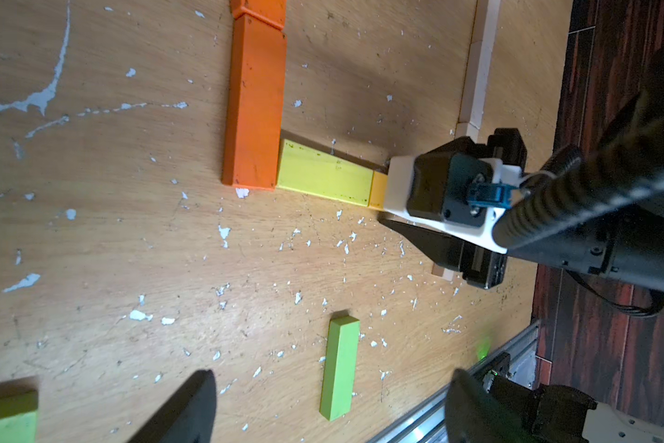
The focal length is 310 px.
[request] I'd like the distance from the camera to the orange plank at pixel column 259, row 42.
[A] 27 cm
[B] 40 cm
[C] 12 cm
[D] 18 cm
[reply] D
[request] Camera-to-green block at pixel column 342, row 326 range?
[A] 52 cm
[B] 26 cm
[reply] B
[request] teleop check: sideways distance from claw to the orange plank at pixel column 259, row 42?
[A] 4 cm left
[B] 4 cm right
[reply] A
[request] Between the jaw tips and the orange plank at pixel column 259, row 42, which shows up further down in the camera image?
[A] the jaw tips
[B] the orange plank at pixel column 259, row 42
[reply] A
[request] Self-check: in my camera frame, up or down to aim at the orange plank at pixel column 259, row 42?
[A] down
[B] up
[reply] B
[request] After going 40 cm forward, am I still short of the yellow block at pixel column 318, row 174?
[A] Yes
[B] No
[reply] B
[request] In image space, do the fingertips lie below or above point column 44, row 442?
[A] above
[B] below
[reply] A
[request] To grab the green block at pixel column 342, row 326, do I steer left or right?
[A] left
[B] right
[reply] B
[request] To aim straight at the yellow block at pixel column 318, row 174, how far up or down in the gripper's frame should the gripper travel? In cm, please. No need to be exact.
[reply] 1 cm up
